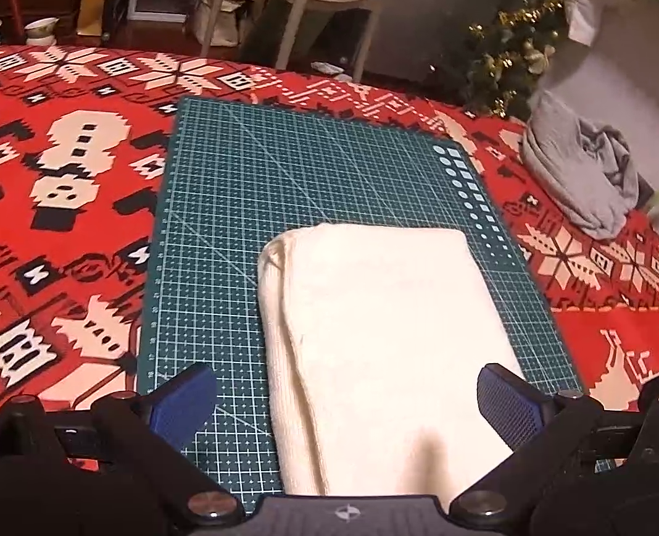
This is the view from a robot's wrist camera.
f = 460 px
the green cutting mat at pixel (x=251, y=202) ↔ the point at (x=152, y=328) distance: 12.7 cm
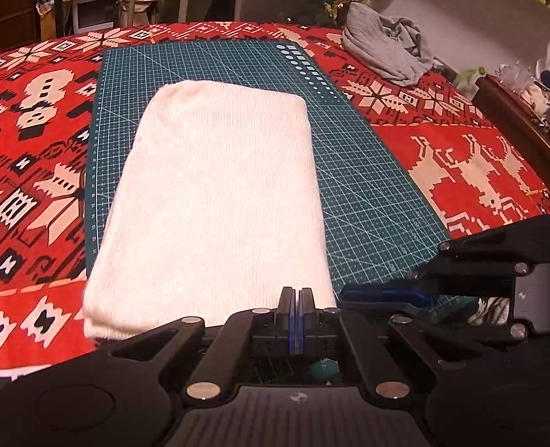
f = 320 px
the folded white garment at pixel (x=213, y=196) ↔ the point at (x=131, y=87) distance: 21.9 cm
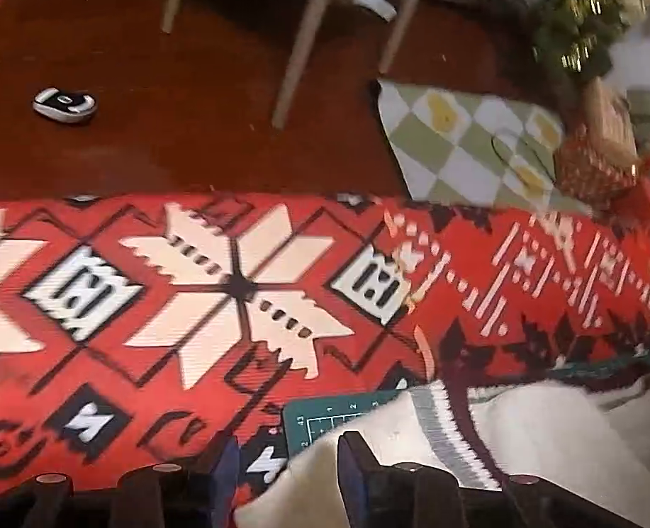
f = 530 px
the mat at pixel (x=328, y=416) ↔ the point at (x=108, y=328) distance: 9.3 cm
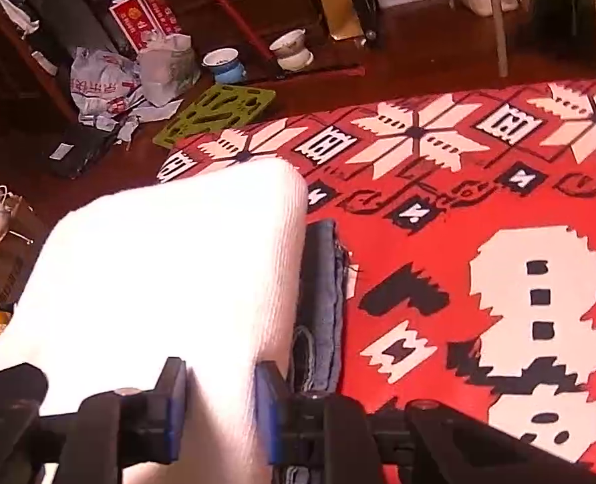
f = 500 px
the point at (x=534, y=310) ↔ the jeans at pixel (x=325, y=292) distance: 9.6 cm
